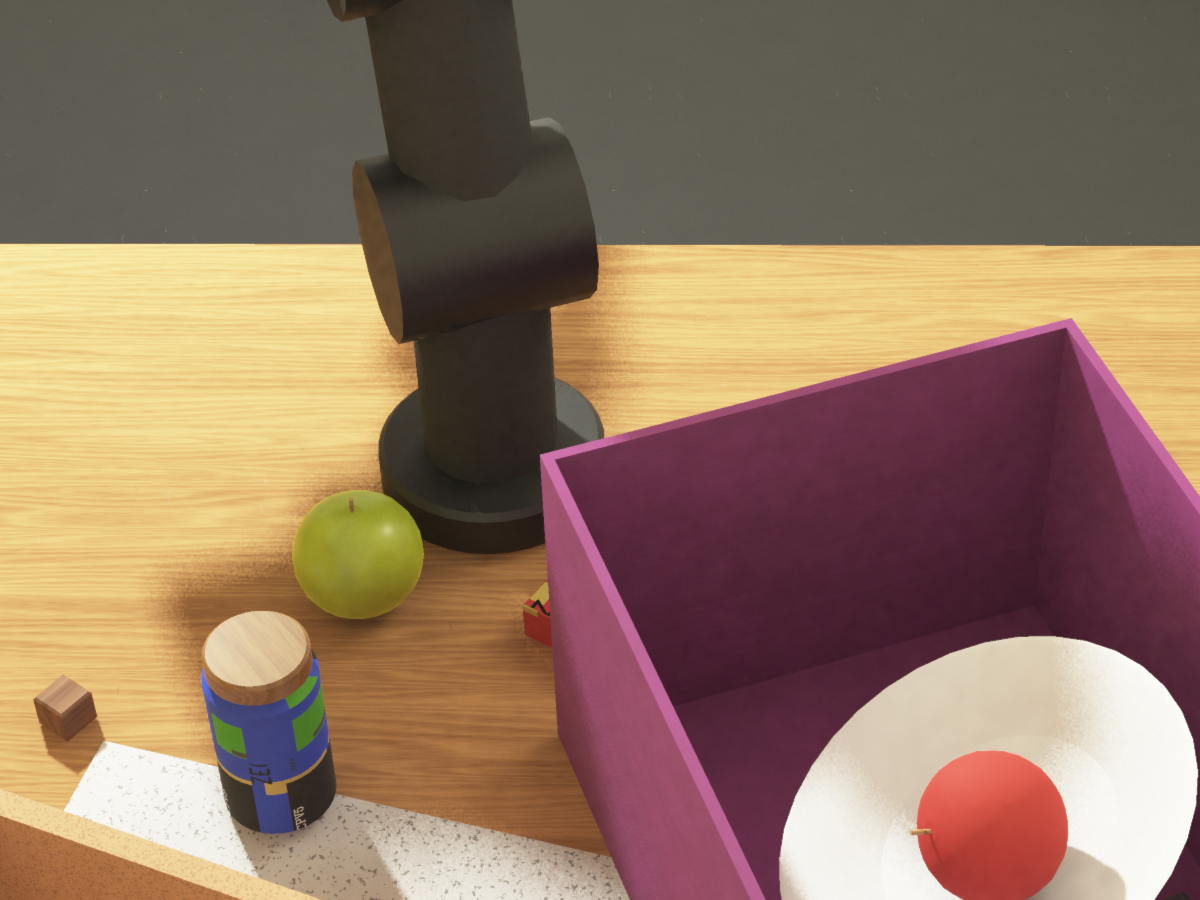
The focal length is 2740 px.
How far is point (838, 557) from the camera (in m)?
1.528
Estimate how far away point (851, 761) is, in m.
1.379
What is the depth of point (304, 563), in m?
1.593
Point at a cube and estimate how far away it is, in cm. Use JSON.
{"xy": [65, 707], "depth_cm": 155.5}
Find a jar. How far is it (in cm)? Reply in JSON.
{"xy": [268, 722], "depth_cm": 144.2}
